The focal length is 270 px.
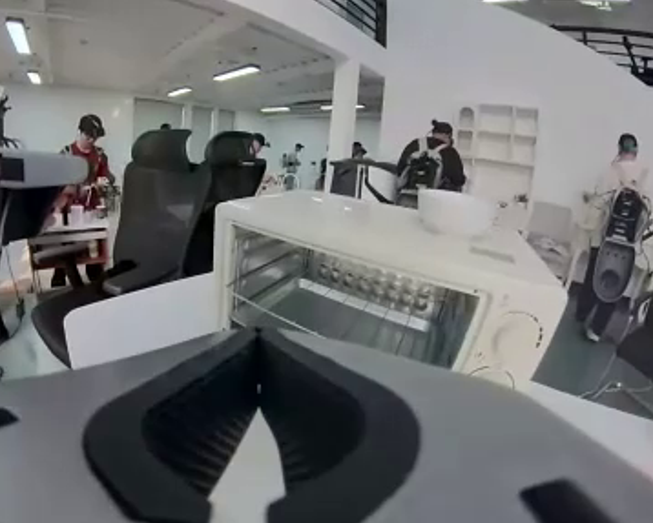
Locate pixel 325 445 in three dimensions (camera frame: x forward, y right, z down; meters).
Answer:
(0.082, 0.002, 0.057)

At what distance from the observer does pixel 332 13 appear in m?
2.363

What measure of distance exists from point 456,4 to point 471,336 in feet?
14.162

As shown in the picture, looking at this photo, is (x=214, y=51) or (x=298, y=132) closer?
(x=214, y=51)

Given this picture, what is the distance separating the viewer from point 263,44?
2.771 m

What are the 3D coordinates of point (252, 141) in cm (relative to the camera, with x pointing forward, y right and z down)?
(129.7, -37.2, -62.4)

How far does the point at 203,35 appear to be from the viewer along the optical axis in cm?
228.2

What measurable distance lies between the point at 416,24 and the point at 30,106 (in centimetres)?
668.9

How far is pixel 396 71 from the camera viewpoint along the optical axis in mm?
3319

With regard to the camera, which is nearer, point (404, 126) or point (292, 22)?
point (292, 22)

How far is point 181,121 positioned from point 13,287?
4765 mm

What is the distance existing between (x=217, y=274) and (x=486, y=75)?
12.576 feet

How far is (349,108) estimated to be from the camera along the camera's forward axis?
3.133 meters

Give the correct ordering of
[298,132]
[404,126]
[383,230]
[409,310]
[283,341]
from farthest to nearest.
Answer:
1. [298,132]
2. [404,126]
3. [409,310]
4. [383,230]
5. [283,341]

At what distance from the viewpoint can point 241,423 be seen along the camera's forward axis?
10.4 cm

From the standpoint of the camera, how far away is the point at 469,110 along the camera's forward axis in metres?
2.968

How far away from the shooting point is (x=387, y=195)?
2.881 metres

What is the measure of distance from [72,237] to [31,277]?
0.549 m

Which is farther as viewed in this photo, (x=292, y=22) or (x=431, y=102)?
(x=431, y=102)

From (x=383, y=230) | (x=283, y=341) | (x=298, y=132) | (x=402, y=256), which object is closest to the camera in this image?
(x=283, y=341)

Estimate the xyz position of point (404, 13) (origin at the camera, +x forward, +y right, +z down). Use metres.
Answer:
(2.960, 1.328, -3.370)

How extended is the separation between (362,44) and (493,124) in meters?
1.918

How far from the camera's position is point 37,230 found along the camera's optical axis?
0.534 ft
